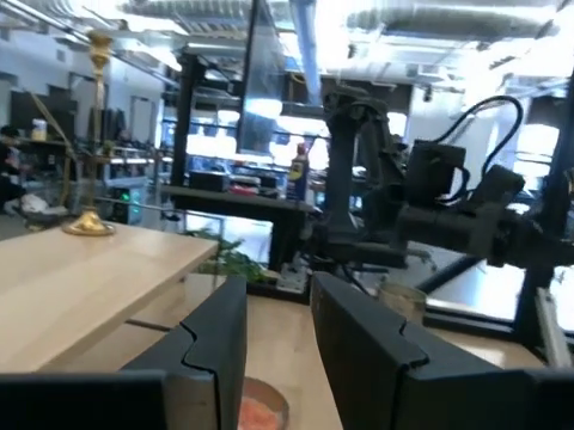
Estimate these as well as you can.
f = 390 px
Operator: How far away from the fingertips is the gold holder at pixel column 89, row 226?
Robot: I'd put it at 420mm.
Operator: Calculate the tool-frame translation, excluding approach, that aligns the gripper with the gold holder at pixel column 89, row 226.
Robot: It's 199mm left and 117mm down.
